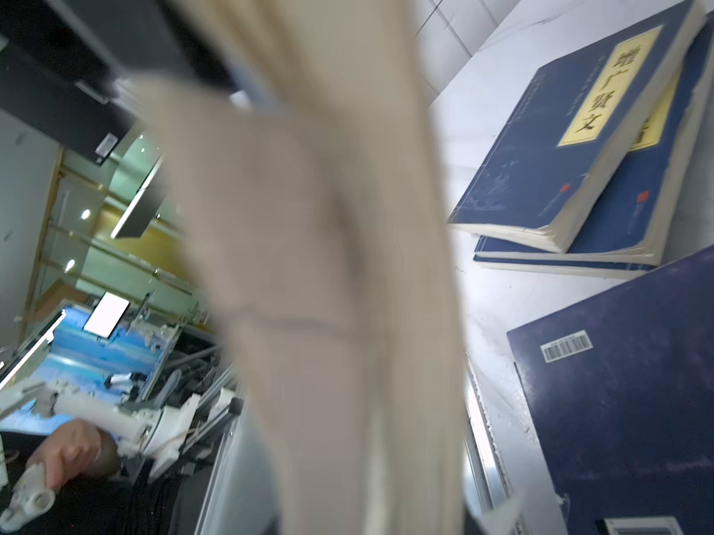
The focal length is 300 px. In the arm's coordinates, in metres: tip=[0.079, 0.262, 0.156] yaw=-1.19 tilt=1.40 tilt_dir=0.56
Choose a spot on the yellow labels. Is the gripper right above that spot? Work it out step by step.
Yellow labels: at (606, 92)
Spot straight below the gripper: (566, 521)
Gap right in the picture ≈ 0.155 m
Gap up in the picture ≈ 0.217 m
Picture right, in the arm's axes = (cos(yaw), sin(yaw)) = (cos(-1.19), sin(-1.19)) = (0.372, -0.928)
Picture up, in the arm's axes = (-sin(yaw), cos(yaw)) = (0.928, 0.372)
Move = gap right × picture right + gap up × picture up = 0.155 × (0.372, -0.928) + 0.217 × (0.928, 0.372) = (0.259, -0.063) m
Goal = tip + move = (0.079, 0.262) + (0.259, -0.063) = (0.338, 0.199) m
Length of the move = √(0.259² + (-0.063)²) = 0.267 m
Lined up (within 0.02 m)? 0.267 ≥ 0.02, so no
